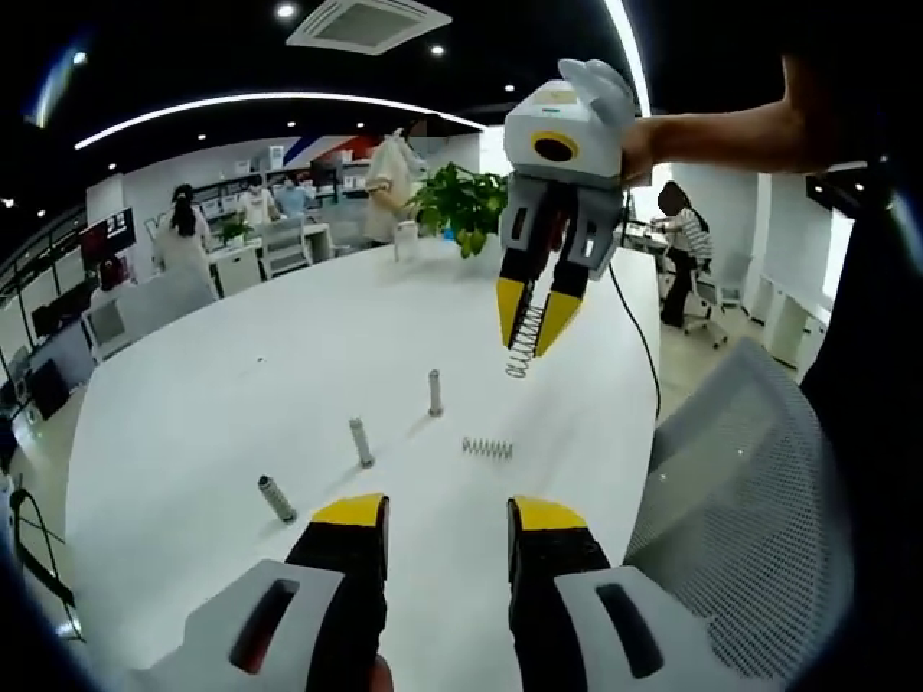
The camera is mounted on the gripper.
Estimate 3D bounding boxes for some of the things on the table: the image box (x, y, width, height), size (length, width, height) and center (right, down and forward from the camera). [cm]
metal cylindrical rod: [258, 476, 39, 47], [1.6, 1.0, 5.7], [-15.3, 13.2, 19.9] cm

